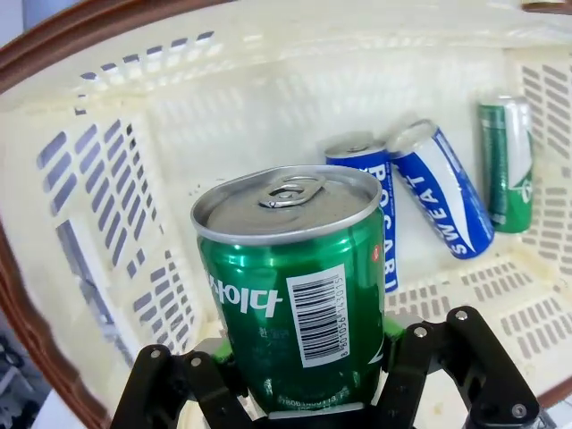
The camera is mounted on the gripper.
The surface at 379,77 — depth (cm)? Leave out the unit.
25.6
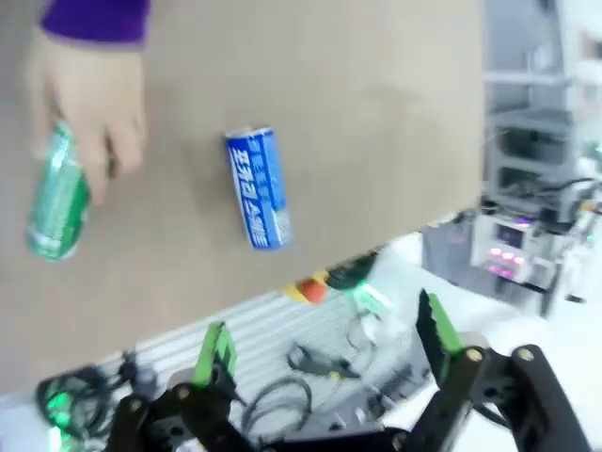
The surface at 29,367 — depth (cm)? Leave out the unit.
29.7
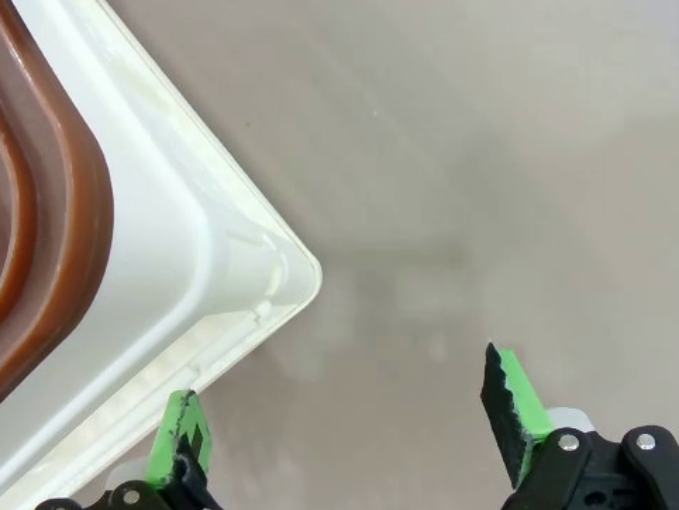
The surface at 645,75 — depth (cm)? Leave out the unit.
24.0
